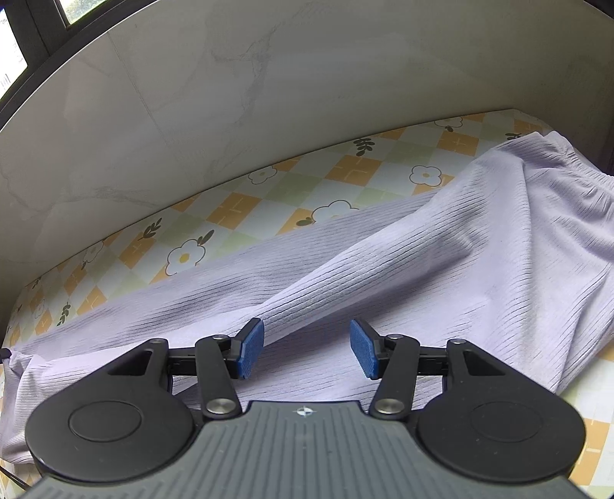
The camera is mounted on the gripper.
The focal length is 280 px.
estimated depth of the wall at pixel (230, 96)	0.295 meters
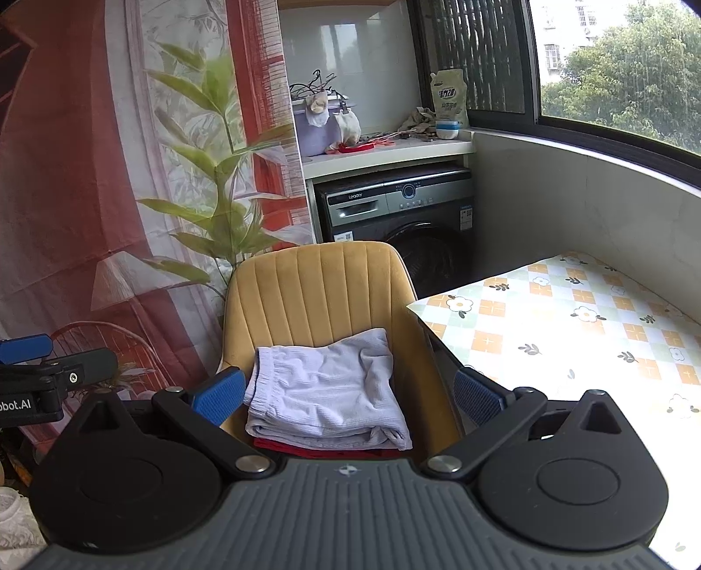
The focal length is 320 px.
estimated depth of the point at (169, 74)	0.487 meters
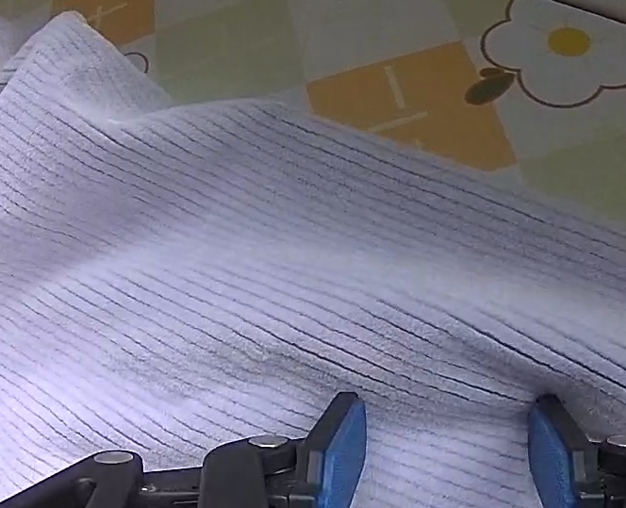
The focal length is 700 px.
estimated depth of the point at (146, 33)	0.291 meters
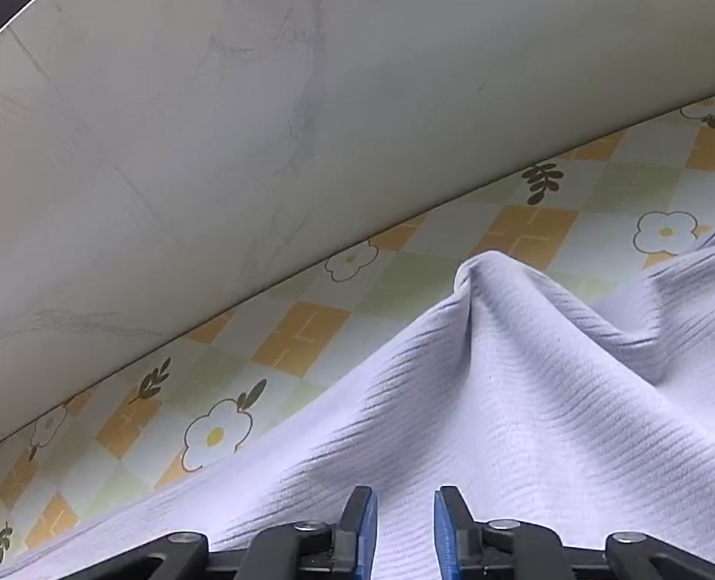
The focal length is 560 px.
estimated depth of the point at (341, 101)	0.339 meters
